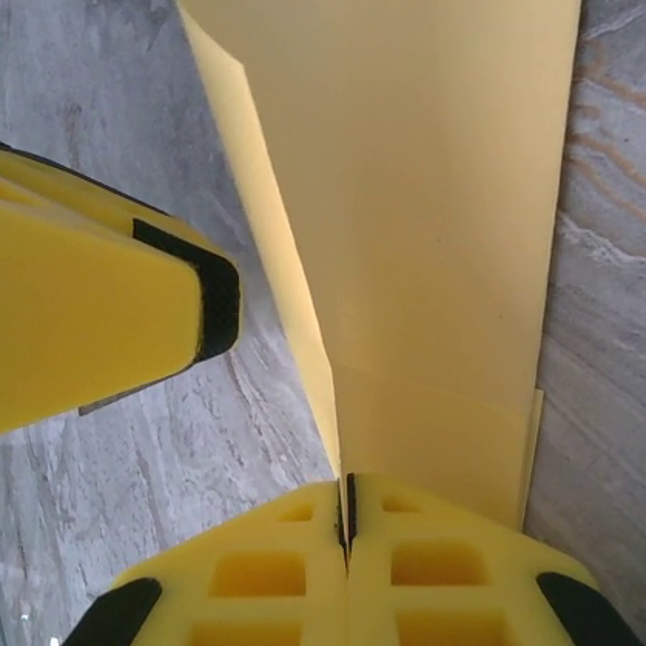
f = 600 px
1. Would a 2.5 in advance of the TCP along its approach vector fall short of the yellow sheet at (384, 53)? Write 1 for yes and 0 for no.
0
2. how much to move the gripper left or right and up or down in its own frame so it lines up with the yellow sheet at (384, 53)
right: 0.3 in, up: 2.5 in
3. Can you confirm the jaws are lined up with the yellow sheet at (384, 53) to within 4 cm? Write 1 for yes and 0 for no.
0
